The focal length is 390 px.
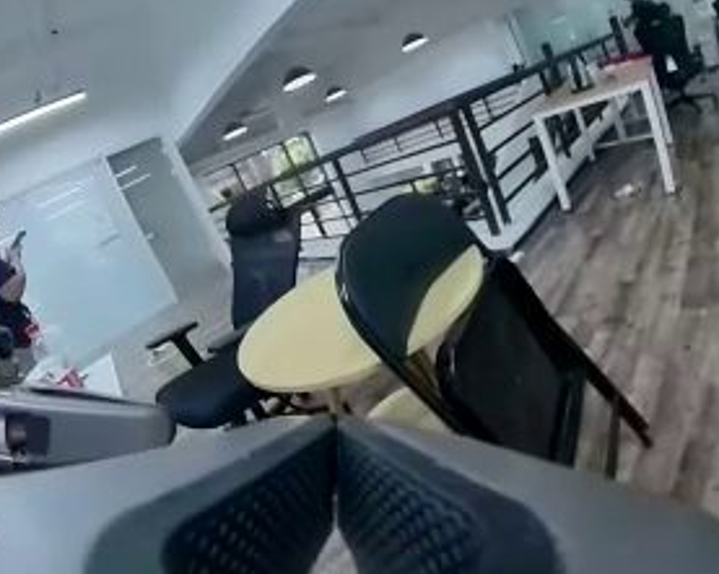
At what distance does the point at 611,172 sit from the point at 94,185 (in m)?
5.760

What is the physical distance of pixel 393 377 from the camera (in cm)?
180.9

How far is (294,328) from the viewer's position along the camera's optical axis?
2.912 feet

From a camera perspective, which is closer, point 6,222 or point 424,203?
point 424,203

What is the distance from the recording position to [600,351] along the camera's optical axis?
1.335 meters

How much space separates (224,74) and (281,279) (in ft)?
9.750

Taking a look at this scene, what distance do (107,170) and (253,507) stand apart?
5.697m

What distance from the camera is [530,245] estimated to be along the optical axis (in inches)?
91.68

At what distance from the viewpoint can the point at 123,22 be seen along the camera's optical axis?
3.554 metres

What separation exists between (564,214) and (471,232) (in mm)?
2005

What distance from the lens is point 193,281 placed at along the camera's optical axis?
533.6cm

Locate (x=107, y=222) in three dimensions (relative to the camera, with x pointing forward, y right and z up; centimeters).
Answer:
(457.4, -334.4, 77.3)

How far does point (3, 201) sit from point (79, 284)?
1.437 metres

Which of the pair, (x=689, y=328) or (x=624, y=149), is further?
(x=624, y=149)

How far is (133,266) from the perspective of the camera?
4847mm

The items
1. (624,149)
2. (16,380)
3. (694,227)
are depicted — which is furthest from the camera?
(624,149)

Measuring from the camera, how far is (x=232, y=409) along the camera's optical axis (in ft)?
4.307

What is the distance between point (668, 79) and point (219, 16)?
4.487m

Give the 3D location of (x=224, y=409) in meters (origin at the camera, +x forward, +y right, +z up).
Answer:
(1.289, -0.453, -0.424)

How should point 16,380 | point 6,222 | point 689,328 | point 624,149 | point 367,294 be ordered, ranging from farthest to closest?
point 6,222 > point 624,149 > point 689,328 > point 367,294 > point 16,380

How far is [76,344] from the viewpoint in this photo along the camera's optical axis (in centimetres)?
450.4

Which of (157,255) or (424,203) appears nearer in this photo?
(424,203)

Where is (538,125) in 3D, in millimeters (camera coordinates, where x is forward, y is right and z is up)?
(2290, 1190, 1024)
